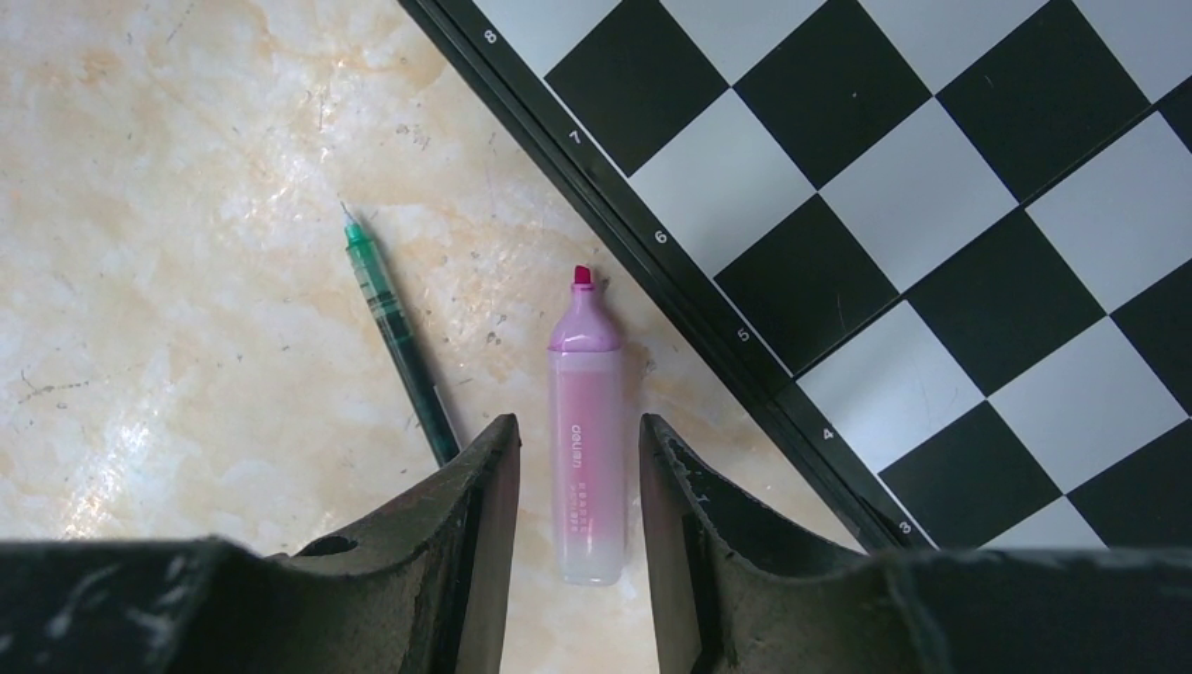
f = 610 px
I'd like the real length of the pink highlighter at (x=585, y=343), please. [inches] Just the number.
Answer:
4.0
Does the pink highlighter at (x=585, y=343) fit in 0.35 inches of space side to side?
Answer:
nope
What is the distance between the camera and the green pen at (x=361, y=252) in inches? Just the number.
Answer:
7.6
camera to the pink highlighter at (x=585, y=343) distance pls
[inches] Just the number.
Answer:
7.3
